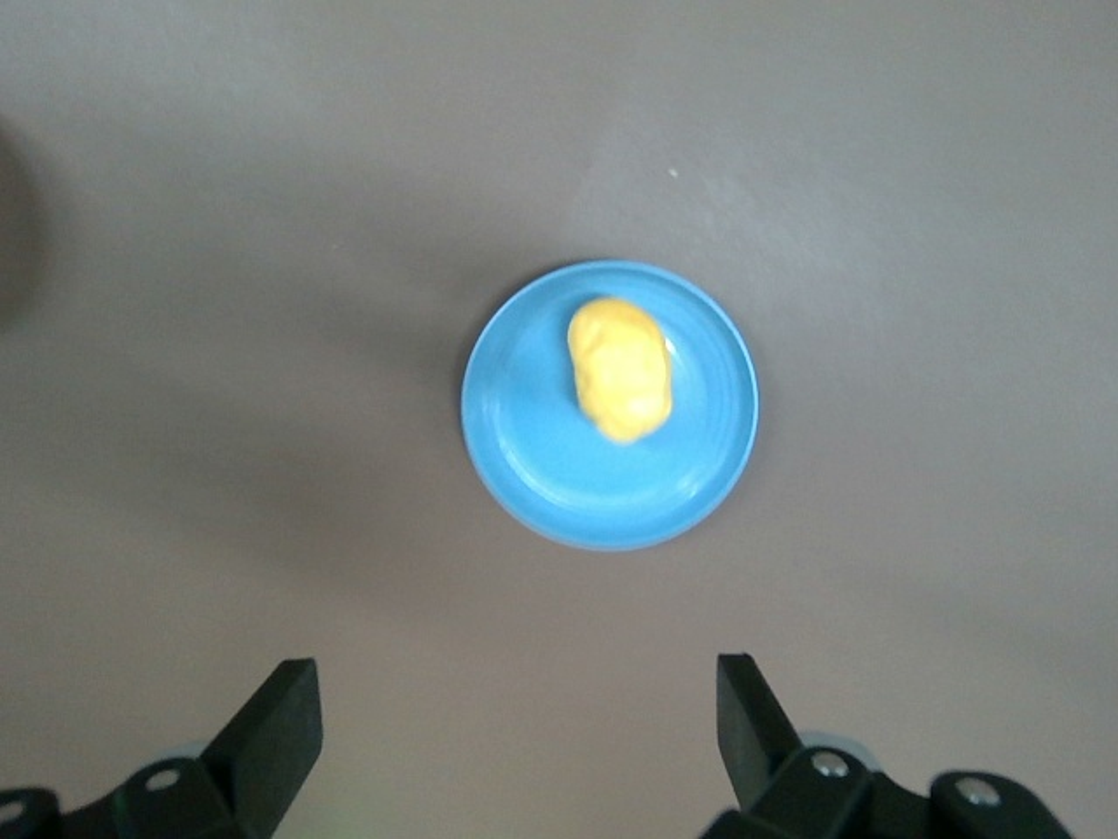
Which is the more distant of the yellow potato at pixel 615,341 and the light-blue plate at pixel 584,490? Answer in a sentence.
Measured from the camera, the farther of the yellow potato at pixel 615,341 and the light-blue plate at pixel 584,490 is the light-blue plate.
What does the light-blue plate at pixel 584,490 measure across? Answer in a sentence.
The real-world width of the light-blue plate at pixel 584,490 is close to 198 mm.
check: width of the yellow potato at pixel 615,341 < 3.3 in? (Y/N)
Y
